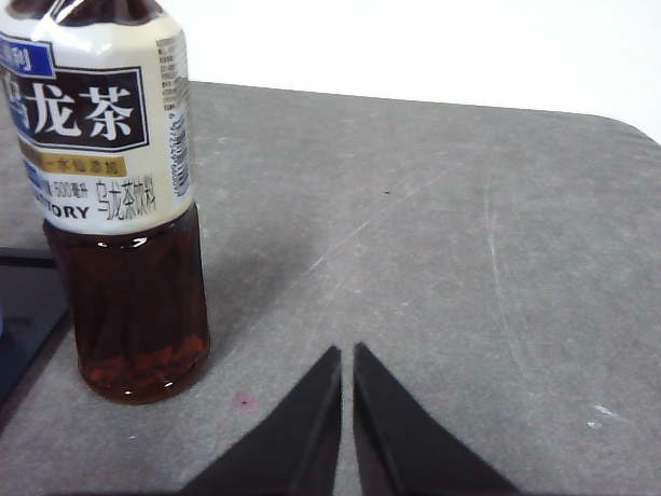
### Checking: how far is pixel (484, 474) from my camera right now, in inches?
2.7in.

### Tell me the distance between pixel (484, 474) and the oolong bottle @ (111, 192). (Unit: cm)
15.9cm.

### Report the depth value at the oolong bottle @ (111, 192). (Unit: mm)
179mm.

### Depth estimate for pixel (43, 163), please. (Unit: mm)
173mm.

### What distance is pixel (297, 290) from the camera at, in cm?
32.6cm.

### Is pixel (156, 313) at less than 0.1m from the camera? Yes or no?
No.

